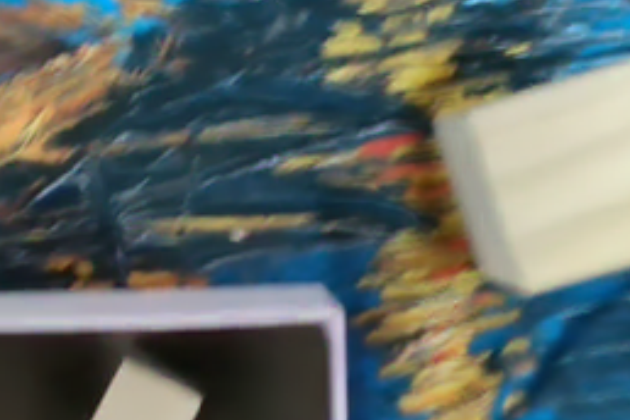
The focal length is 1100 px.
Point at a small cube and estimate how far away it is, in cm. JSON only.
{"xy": [575, 164], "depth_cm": 33.4}
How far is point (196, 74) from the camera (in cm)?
39.0
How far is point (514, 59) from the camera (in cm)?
38.7
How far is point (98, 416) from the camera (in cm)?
36.8
